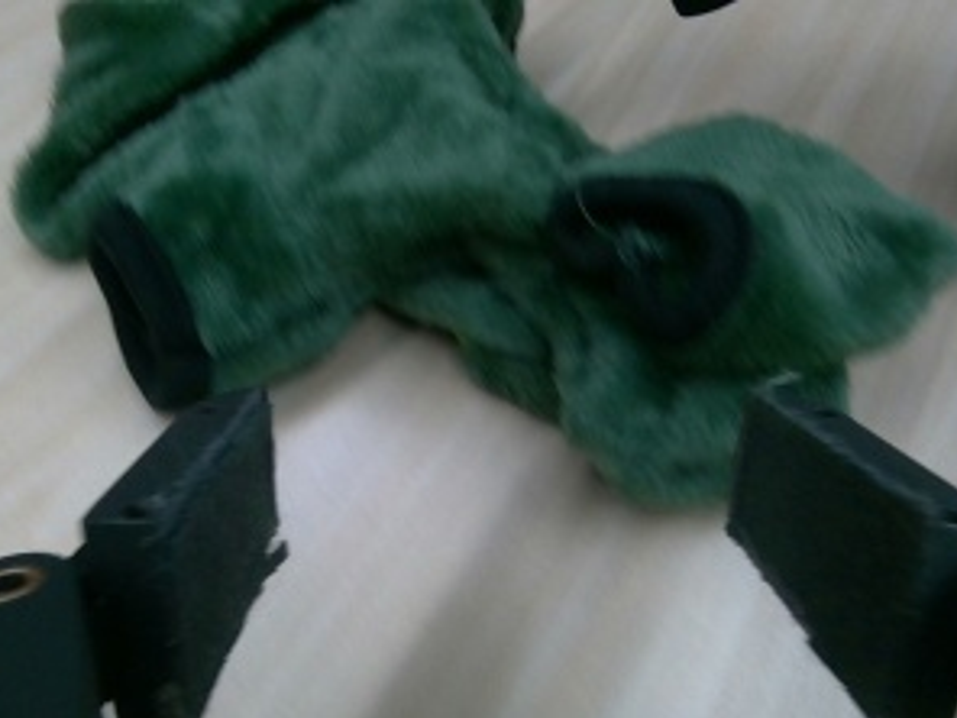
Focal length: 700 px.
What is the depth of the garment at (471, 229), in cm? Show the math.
Physical span ≈ 22.4 cm
Endpoints: (38, 147), (917, 315)
Apparent span = √((917 - 38)² + (315 - 147)²) = 895 px
Depth = focal length × physical span / apparent span = 700 × 22.4 / 895 = 17.5 cm
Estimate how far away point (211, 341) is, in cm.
16.6
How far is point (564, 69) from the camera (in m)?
0.260
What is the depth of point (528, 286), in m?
0.172
